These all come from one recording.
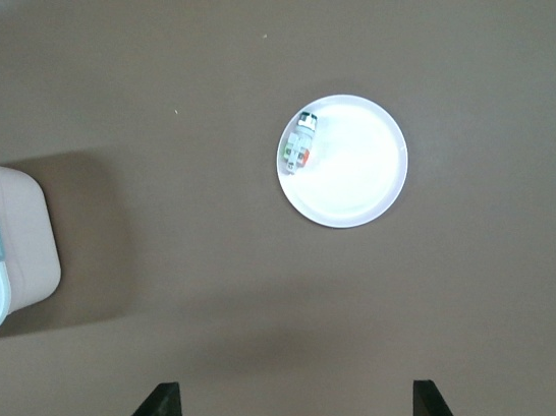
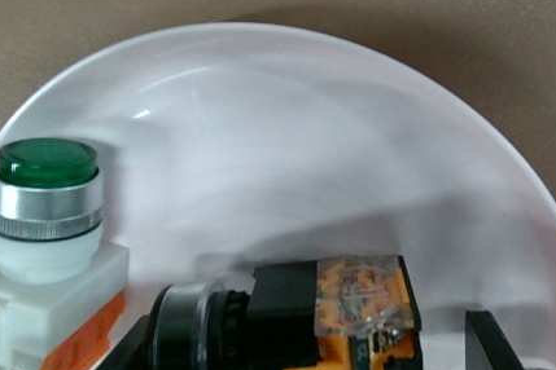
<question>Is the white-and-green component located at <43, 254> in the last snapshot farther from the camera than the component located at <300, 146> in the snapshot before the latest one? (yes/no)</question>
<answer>no</answer>
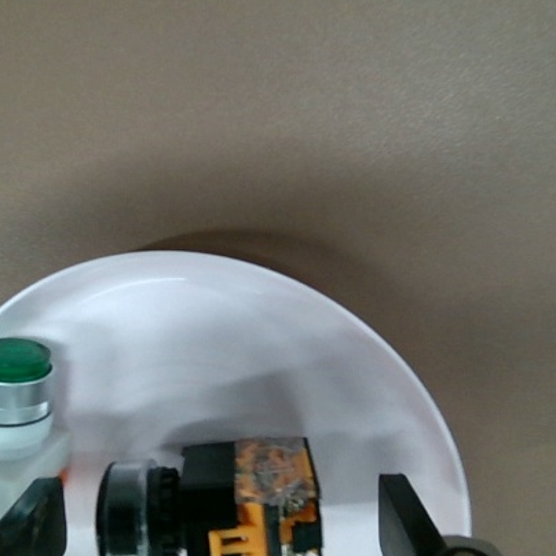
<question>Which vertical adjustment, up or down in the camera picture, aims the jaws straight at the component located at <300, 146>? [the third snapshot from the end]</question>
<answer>up</answer>
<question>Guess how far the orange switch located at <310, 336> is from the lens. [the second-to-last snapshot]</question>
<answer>0.121 m</answer>
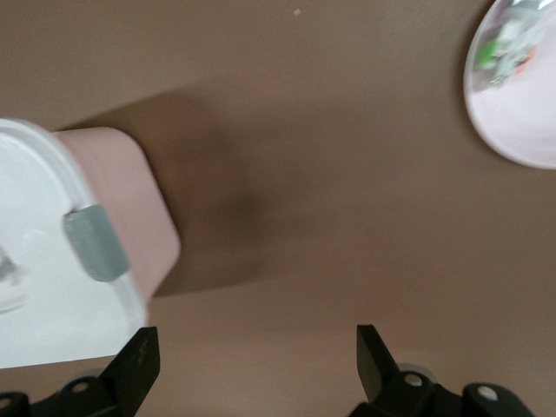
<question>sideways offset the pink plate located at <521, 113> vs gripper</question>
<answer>0.243 m to the right</answer>
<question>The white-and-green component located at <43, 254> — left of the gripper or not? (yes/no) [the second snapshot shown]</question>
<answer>yes</answer>
